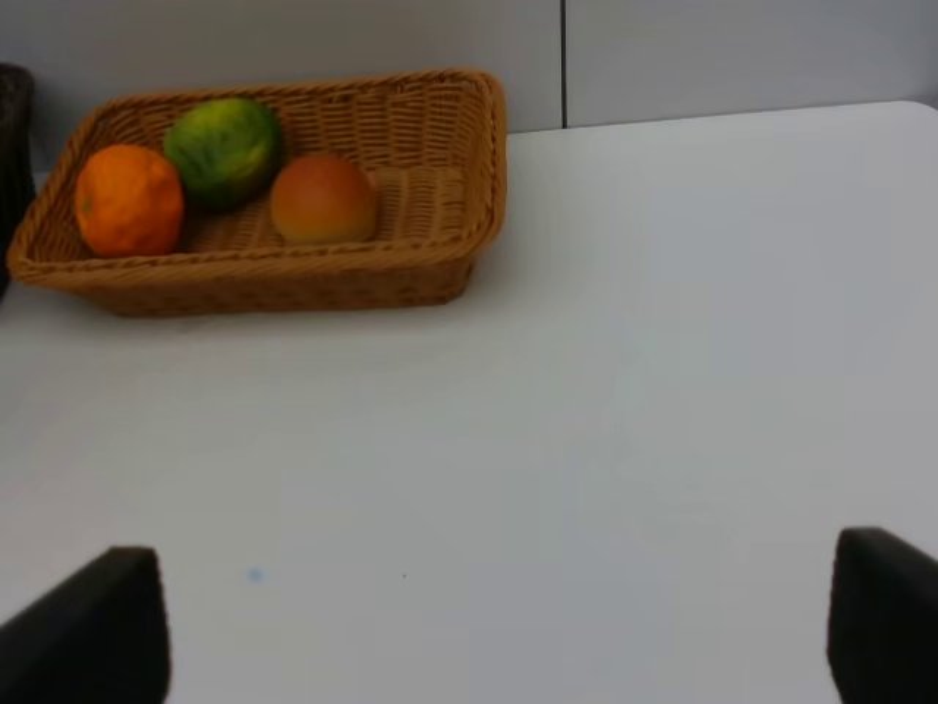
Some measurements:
The lateral offset of the tan basket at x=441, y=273 from the gripper fingertips is 1.7cm to the left.
The estimated depth of the tan basket from the camera is 51.5cm.
